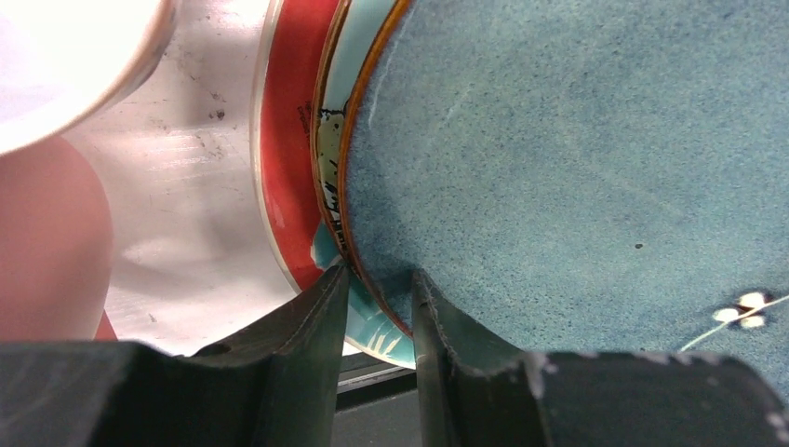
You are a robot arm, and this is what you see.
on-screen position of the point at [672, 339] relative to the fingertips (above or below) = Below
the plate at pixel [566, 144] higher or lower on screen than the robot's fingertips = Higher
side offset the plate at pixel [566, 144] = Right by 5.7 cm
